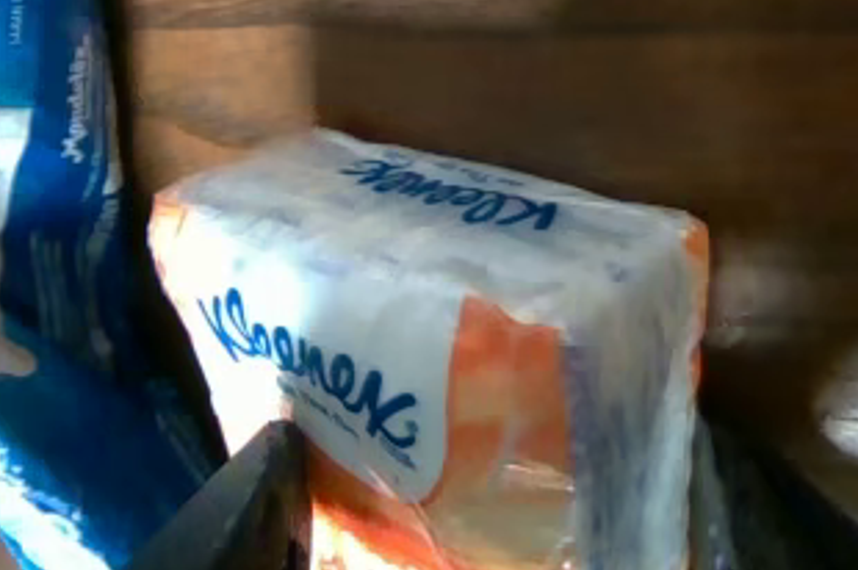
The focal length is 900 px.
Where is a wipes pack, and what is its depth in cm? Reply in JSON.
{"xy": [441, 308], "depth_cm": 7.3}
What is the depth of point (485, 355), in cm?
7.1
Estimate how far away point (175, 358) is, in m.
0.15
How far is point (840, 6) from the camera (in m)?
0.07
